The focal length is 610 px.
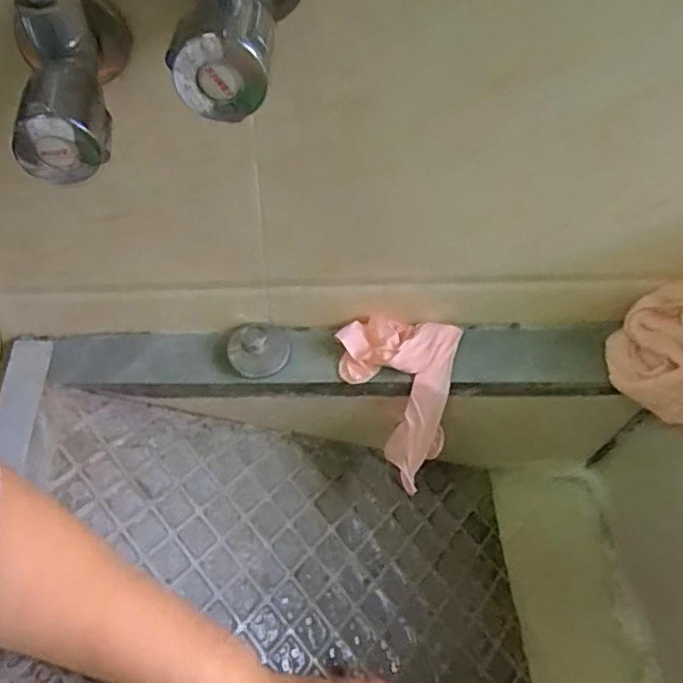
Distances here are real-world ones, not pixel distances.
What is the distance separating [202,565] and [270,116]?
30.8 cm

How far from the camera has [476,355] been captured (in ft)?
1.506

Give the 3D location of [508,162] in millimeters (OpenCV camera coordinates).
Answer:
(91, -100, 349)

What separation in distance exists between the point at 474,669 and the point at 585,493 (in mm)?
186

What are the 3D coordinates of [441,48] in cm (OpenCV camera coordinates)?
(4.5, -13.7, 28.5)

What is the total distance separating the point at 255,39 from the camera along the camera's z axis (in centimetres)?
18.4

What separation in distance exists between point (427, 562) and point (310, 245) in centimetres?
29.7

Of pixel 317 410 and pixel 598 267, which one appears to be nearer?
pixel 598 267

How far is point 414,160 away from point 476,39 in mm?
70

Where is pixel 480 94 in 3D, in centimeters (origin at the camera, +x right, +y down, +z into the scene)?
(6.8, -12.5, 31.1)

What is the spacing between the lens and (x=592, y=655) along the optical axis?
0.530 meters

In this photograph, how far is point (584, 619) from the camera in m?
0.545

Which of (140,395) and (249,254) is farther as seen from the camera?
(140,395)

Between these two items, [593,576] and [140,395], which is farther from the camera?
[593,576]

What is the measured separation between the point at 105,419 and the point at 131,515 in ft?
0.242

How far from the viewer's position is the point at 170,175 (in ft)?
1.042

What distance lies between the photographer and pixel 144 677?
0.317 metres

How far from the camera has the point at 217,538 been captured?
17.50 inches

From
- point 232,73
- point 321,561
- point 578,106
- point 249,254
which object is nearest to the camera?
point 232,73

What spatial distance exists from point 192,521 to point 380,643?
166mm

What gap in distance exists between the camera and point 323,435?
20.97 inches

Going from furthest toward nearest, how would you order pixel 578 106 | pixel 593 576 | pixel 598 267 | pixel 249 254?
1. pixel 593 576
2. pixel 598 267
3. pixel 249 254
4. pixel 578 106

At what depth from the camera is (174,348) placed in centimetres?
44.6
